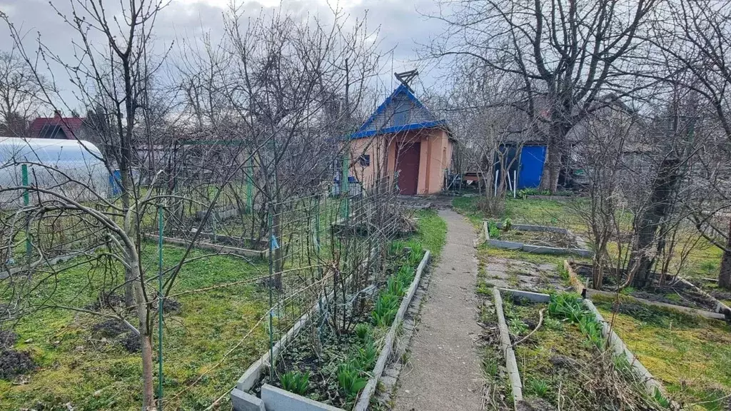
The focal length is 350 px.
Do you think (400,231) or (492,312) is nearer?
(492,312)

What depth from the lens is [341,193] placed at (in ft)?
16.1

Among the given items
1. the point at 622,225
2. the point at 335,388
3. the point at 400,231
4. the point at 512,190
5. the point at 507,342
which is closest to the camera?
the point at 335,388

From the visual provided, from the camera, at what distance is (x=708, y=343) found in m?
3.87

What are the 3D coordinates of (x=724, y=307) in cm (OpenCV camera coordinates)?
(452, 129, 445)

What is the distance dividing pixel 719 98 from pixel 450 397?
15.0 feet

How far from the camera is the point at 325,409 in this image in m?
2.54

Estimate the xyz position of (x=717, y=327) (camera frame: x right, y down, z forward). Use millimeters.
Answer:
(4201, 1463, 4230)

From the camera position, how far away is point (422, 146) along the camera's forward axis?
50.8ft

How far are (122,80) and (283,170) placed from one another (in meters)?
3.43

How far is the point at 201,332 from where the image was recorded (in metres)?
3.82

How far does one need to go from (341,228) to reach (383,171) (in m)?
3.38

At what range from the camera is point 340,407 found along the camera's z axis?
2682mm

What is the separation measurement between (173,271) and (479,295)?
4054 mm

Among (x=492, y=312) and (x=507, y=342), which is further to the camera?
(x=492, y=312)

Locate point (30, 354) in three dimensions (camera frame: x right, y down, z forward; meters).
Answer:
(-3.12, 1.39, 3.30)

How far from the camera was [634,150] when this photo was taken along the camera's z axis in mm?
5270

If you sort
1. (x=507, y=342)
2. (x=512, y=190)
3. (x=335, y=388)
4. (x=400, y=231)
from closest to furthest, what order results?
1. (x=335, y=388)
2. (x=507, y=342)
3. (x=400, y=231)
4. (x=512, y=190)

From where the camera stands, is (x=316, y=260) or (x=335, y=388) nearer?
(x=335, y=388)

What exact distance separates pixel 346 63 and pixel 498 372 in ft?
14.0

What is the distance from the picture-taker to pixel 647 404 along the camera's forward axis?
267 centimetres

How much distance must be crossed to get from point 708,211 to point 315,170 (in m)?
5.70

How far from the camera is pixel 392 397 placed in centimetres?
296
